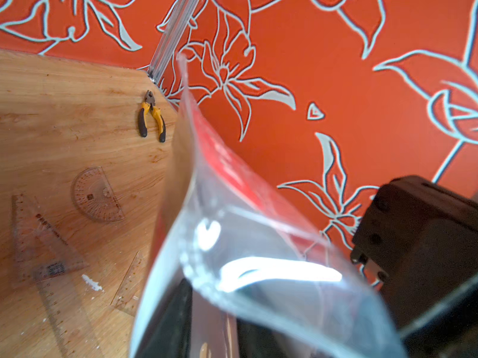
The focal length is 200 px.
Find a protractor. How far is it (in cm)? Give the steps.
Pixel: (97, 196)
Edge pixels: (81, 172), (104, 222)
Apparent size = sqrt((104 - 81)**2 + (222 - 172)**2) = 55 px
True size ~ 8.7 cm
Depth = focal length * true size / apparent size = 200 * 8.7 / 55 = 31.6 cm
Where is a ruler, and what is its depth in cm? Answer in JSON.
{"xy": [57, 312], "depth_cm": 21.6}
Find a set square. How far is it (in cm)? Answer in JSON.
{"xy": [40, 242], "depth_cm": 24.1}
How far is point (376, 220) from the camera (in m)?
0.11
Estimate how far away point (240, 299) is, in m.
0.08
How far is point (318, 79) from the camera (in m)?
0.45
